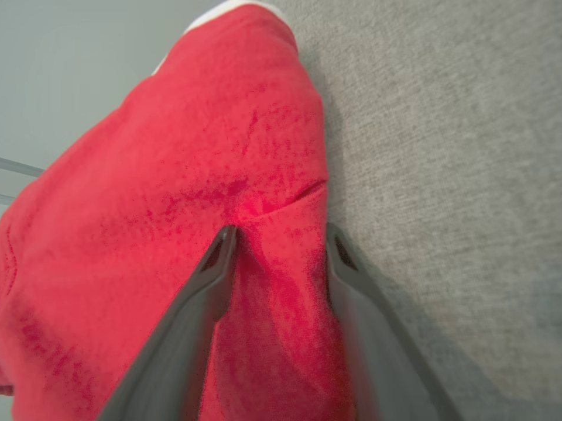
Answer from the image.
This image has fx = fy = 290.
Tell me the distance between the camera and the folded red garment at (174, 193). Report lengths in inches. Approx. 4 inches.
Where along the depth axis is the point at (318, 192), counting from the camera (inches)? Approx. 4 inches.
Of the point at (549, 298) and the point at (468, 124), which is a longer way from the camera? The point at (468, 124).
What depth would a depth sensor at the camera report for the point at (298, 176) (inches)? Approx. 4 inches.
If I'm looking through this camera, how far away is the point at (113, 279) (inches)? Approx. 5 inches.
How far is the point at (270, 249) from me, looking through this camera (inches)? Approx. 4 inches.
